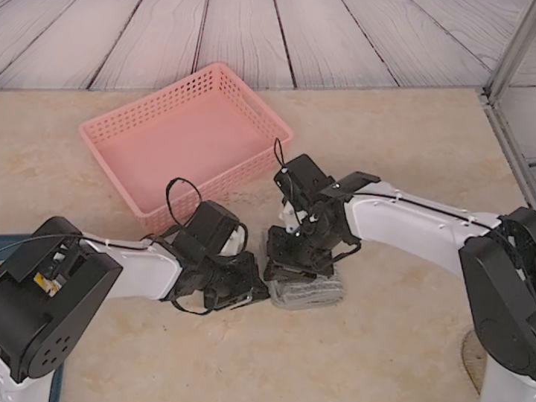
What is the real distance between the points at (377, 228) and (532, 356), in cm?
19.9
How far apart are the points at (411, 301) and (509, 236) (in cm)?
42.7
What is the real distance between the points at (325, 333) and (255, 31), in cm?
59.4
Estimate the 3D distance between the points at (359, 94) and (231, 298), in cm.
60.5
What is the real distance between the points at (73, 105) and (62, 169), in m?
0.171
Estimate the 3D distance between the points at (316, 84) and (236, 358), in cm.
63.8
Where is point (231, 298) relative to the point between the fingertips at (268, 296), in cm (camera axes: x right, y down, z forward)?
-6.4, -2.0, -7.6
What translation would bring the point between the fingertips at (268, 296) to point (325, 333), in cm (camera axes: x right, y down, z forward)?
8.7, 4.9, -3.1
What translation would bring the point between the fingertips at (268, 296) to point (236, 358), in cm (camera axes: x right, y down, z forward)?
-5.6, 8.0, -5.3
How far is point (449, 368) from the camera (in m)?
0.853
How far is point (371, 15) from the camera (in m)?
1.127
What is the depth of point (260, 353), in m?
0.871
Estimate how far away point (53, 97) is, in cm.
123.3
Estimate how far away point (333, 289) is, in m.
0.896
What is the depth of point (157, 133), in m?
1.142
